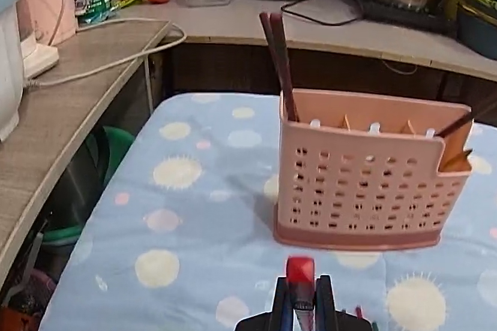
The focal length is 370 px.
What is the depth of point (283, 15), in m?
0.82
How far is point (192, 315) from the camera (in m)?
0.31
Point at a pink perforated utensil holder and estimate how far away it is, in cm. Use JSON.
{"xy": [353, 187], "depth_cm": 32.5}
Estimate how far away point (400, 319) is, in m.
0.32
